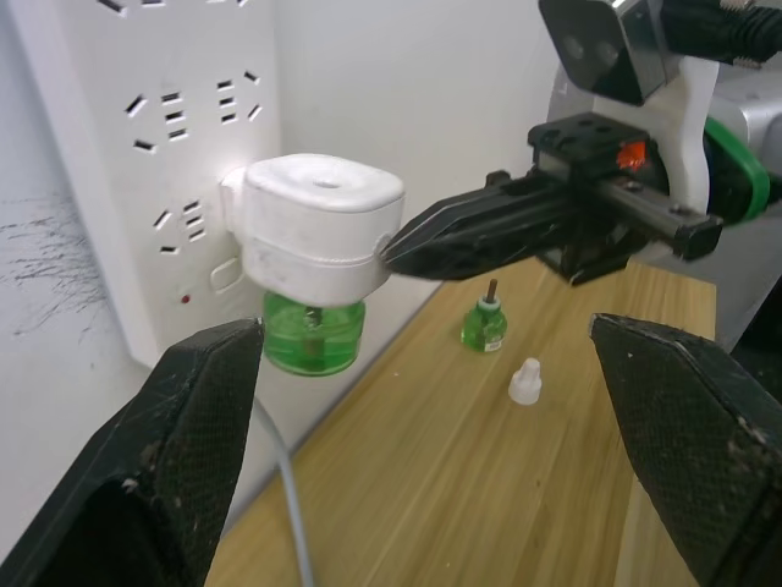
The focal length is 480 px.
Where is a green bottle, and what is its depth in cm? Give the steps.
Location: (484, 329)
Opposite edges: (466, 316), (504, 316)
Size in the image = 504 - 466 = 38 px
Physical size: about 3.6 cm
Distance from the camera = focal length * physical size / size in the image = 480 * 3.6 / 38 = 45.5 cm
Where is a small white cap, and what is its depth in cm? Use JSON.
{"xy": [526, 384], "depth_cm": 42.6}
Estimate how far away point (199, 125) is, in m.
0.17
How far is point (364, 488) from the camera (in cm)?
36.9
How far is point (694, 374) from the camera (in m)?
0.07
